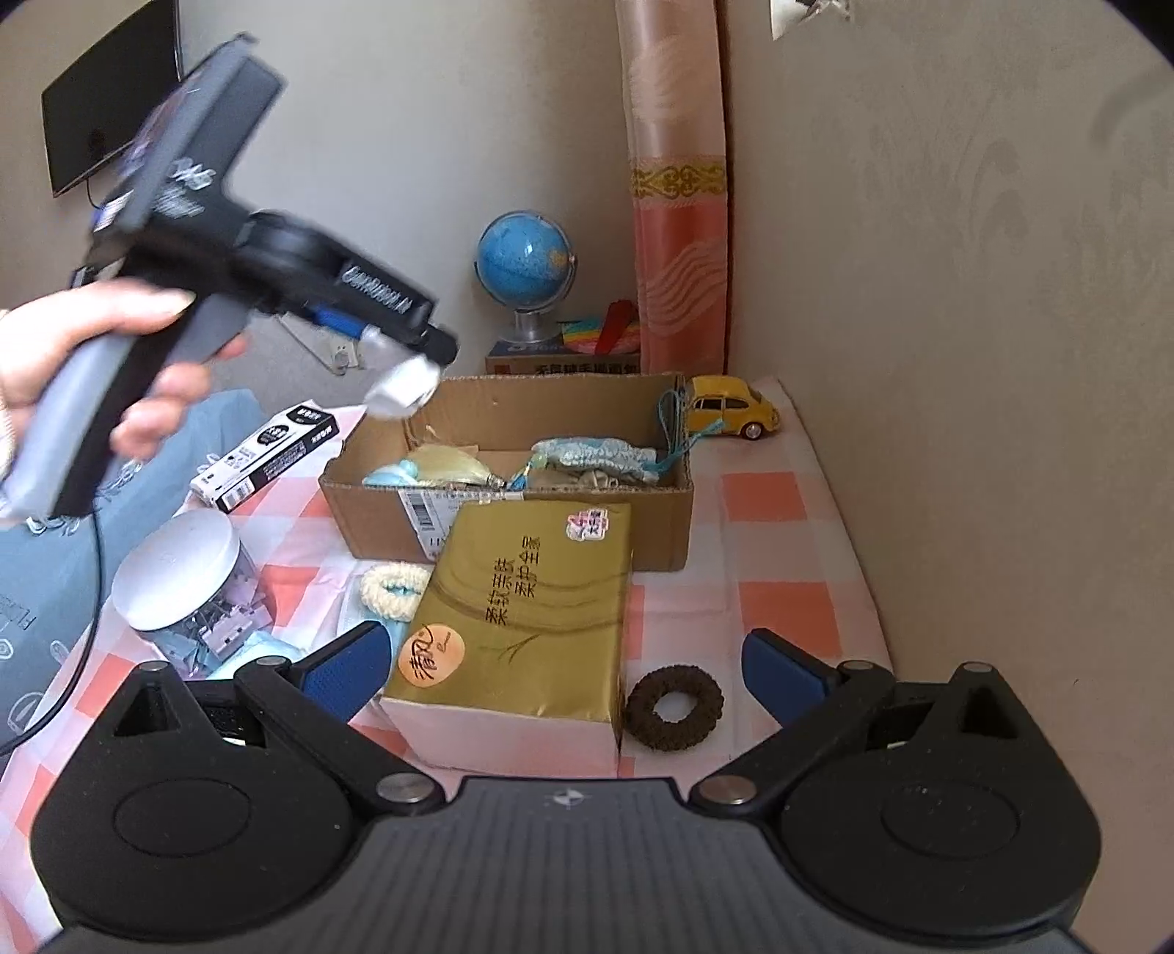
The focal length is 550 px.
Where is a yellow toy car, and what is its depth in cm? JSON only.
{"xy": [723, 398], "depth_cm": 42.2}
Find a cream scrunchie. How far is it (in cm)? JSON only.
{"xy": [376, 588], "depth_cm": 27.4}
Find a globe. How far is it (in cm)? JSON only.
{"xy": [523, 253], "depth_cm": 99.4}
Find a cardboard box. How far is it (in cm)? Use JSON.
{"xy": [495, 415], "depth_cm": 41.9}
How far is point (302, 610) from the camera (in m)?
0.32
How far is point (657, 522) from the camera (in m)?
0.30
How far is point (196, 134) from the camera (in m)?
0.14
